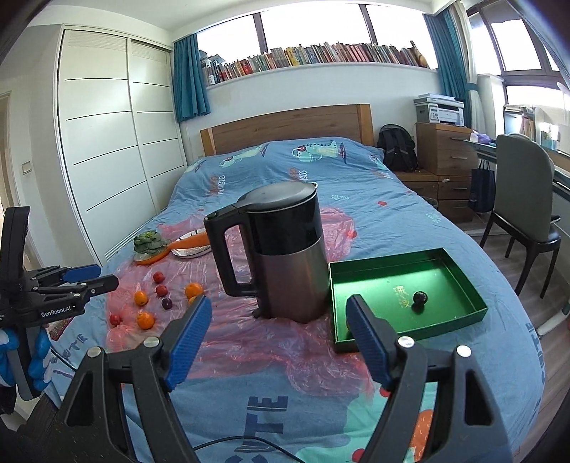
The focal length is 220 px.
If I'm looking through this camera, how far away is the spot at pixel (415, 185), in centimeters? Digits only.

146

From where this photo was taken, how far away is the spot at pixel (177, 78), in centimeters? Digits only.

158

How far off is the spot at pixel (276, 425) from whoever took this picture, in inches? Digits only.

9

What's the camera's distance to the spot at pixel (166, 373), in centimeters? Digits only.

6

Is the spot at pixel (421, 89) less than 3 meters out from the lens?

yes

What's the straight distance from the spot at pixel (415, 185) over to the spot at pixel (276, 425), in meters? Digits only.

1.79

